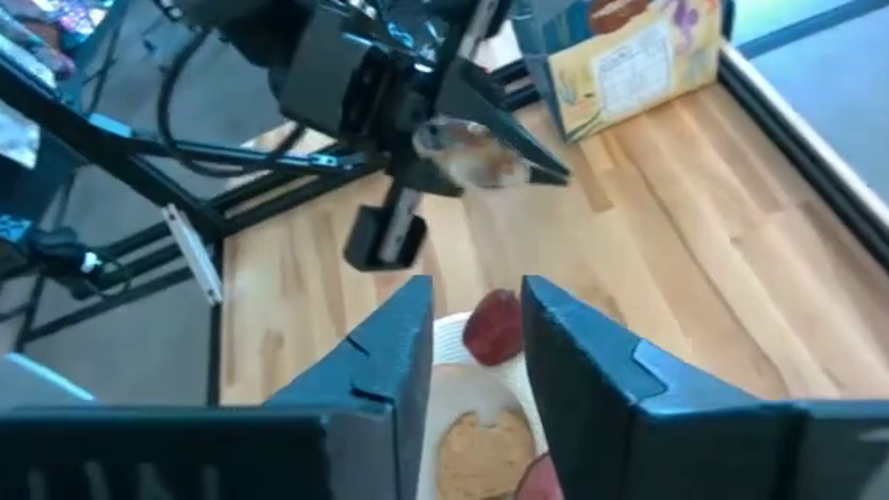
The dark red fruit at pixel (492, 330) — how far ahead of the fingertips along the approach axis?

33.8 cm

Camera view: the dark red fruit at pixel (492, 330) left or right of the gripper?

right

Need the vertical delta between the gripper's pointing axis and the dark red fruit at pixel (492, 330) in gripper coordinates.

down 22.6 cm

